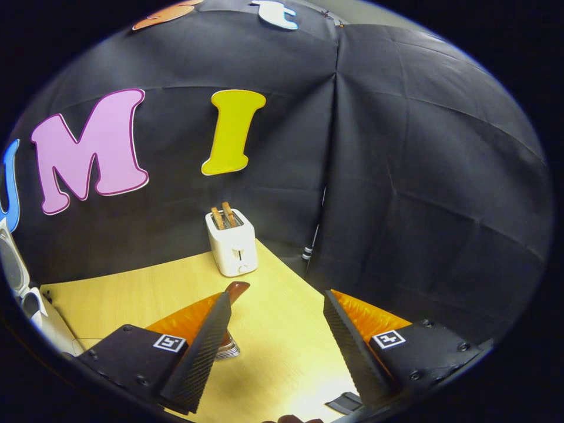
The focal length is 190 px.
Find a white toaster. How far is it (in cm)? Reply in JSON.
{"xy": [233, 239], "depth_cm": 50.2}
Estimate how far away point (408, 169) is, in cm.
45.6
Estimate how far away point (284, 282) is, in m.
0.525
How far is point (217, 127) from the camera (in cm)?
46.0
